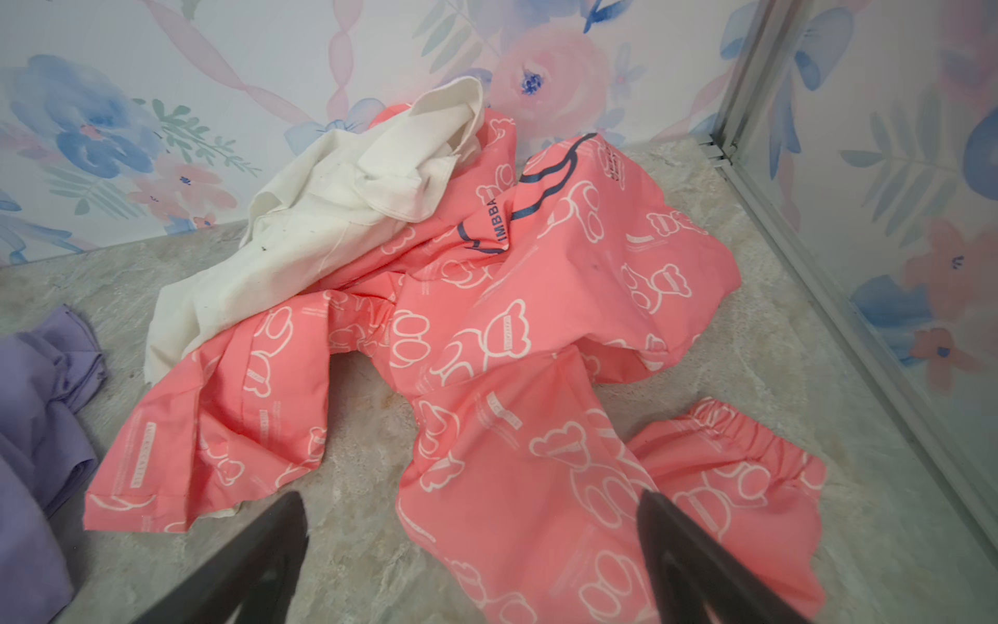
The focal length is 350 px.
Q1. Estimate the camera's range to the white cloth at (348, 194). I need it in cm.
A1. 24.6

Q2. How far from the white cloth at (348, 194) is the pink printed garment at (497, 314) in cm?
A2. 13.6

